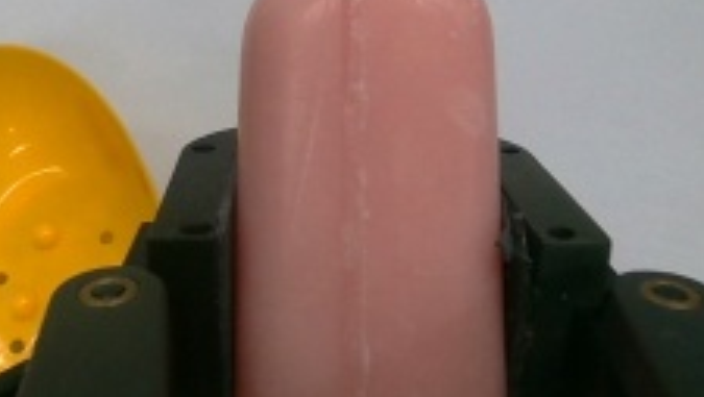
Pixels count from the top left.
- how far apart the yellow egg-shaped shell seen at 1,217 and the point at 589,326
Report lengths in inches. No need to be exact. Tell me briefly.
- Just about 7 inches.
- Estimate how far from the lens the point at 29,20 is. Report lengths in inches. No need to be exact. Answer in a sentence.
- That's 10 inches.
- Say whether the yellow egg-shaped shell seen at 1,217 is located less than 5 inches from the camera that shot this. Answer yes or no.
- no
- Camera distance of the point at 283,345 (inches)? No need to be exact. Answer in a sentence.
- I'd estimate 3 inches.
